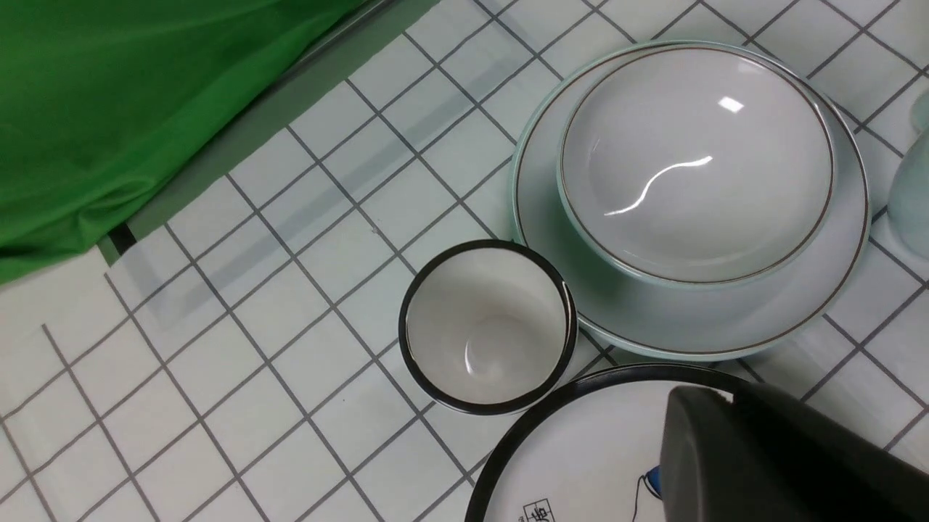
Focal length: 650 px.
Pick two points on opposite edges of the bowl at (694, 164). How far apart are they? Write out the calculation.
Physical size ≈ 12.6 cm
Edges: (557, 167), (835, 167)
Size in pixels = 835 - 557 = 278 px
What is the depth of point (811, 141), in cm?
31.1
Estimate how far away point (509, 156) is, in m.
0.381
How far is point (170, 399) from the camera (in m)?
0.369
